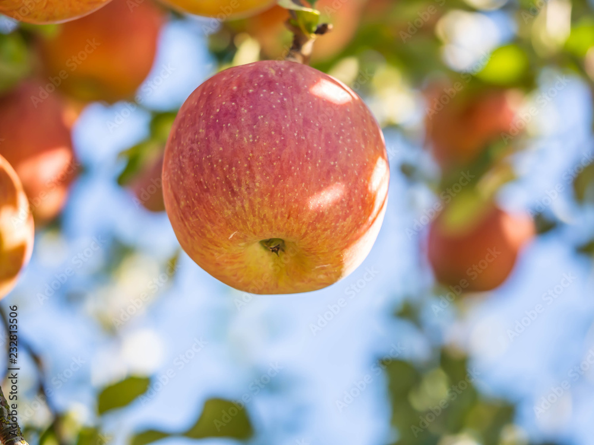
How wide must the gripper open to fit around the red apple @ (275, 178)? Side to side, the width of the red apple @ (275, 178) is about 8 centimeters.
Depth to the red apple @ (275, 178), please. The distance between the lens and the red apple @ (275, 178) is 33 centimeters.
